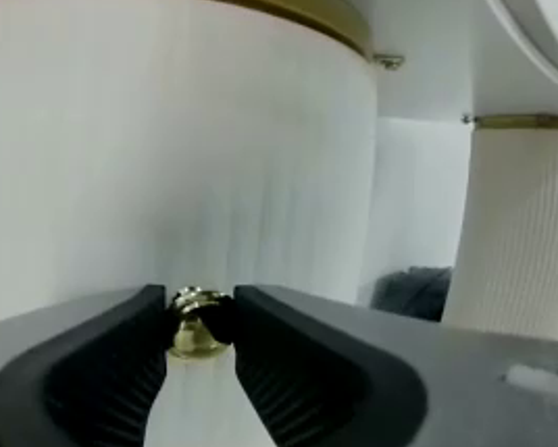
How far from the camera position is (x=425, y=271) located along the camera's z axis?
2.892ft

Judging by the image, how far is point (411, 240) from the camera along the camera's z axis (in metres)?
0.961

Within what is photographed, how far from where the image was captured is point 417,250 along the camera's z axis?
0.981 m

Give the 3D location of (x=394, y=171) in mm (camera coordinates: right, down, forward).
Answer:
(315, -130, 853)

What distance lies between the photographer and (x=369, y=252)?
888mm

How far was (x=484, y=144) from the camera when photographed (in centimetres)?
59.2

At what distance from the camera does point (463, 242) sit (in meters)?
0.652

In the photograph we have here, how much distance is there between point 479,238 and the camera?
0.610 m

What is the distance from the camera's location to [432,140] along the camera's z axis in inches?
35.37

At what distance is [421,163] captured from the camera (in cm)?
90.0
